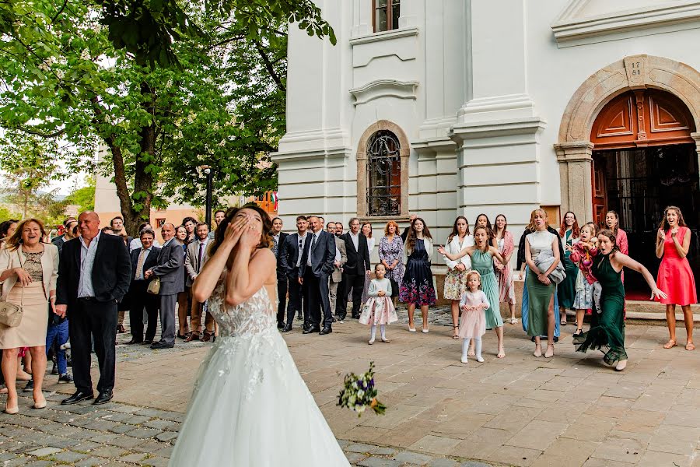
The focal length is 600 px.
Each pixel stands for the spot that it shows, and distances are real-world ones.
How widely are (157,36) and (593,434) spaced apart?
209 inches

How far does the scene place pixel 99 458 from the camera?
16.0 ft

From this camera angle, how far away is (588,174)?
40.5 ft

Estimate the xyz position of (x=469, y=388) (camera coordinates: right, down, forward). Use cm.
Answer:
(135, 176, 685)

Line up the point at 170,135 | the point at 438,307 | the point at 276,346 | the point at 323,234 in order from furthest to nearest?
1. the point at 170,135
2. the point at 438,307
3. the point at 323,234
4. the point at 276,346

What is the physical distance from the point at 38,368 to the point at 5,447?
1499 mm

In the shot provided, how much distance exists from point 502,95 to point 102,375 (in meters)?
9.87

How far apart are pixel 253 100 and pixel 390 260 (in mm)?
12720

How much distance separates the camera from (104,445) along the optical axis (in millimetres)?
5191

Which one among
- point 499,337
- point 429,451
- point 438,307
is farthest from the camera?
point 438,307

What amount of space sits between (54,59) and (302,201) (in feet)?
35.9

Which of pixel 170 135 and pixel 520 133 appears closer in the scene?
pixel 520 133

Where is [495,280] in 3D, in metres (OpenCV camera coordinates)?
(2.22, 0.72, 9.27)

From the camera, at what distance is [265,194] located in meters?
23.7

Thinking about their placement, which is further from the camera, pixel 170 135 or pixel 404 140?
pixel 170 135

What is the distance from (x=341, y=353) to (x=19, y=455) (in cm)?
486

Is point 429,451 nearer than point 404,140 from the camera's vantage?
Yes

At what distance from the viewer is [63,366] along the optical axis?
25.7 feet

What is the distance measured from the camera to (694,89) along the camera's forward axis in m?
11.4

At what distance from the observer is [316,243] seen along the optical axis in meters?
11.2

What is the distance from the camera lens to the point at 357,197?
15.7 meters

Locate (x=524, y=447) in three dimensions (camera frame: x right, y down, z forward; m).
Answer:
(1.41, 1.73, 4.89)

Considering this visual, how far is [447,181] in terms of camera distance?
1452 cm
